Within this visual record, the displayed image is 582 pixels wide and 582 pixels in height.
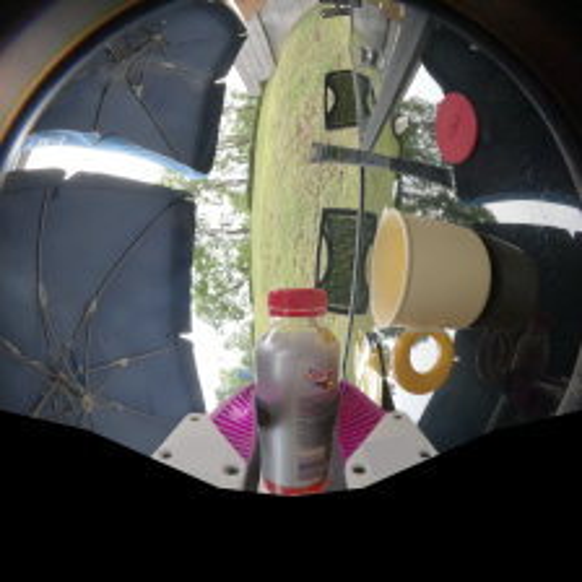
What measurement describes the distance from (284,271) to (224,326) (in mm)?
2593

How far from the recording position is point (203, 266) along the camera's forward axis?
5605mm

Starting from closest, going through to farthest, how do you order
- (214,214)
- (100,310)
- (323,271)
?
(323,271), (100,310), (214,214)

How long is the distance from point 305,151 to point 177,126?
2530mm

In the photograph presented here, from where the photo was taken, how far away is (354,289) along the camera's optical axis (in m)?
0.742

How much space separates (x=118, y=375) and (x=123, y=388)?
5.22 inches

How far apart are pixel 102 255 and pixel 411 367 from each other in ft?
5.787

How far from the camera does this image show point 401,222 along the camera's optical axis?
0.135m

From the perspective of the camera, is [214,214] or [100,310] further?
[214,214]

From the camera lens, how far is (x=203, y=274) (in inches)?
222.01

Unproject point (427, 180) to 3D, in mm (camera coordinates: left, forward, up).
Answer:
(-172, 223, 139)

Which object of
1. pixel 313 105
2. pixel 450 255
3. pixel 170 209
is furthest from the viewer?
pixel 313 105

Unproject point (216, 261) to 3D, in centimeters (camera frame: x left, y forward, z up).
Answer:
(191.8, 562.1, 75.7)

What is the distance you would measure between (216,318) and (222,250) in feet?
5.891

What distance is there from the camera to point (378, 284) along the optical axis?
19.9 cm

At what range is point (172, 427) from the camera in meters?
1.844

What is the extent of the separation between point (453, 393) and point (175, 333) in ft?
7.241

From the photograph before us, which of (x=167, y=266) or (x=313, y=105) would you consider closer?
(x=167, y=266)

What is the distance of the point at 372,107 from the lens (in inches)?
17.00

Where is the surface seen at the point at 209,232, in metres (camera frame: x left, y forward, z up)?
(2.116, 5.465, 1.492)

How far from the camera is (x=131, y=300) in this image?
1.468 meters

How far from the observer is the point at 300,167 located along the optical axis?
3.598 m

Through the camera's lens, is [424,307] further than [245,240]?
No
